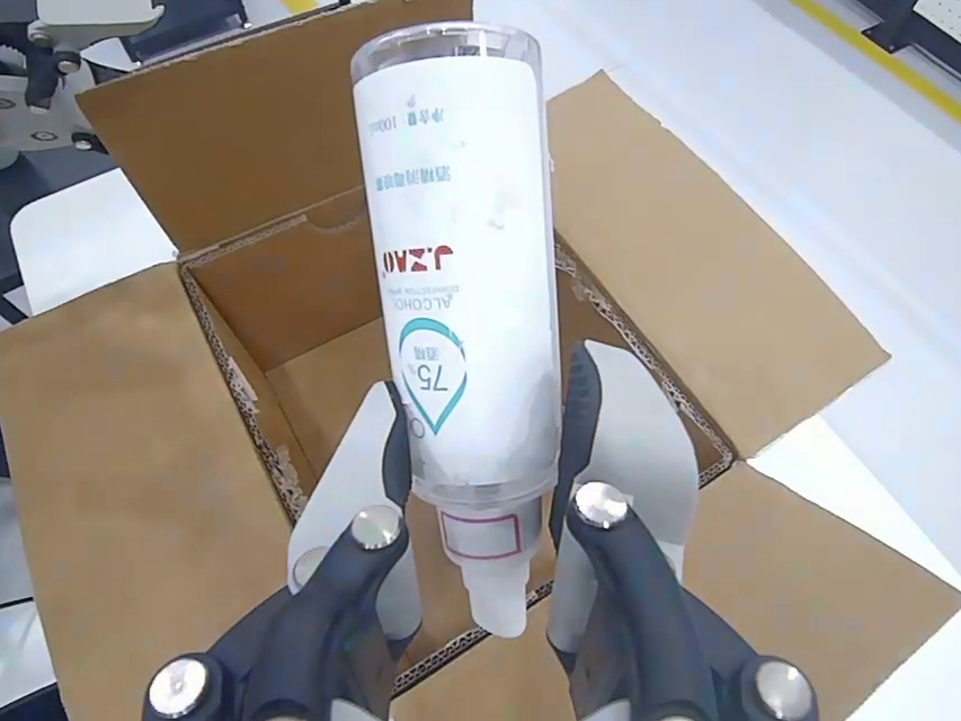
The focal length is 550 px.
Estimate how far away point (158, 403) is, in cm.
29.5
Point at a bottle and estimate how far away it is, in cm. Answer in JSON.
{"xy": [448, 100], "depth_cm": 8.9}
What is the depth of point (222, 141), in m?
0.326
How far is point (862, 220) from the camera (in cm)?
151.3
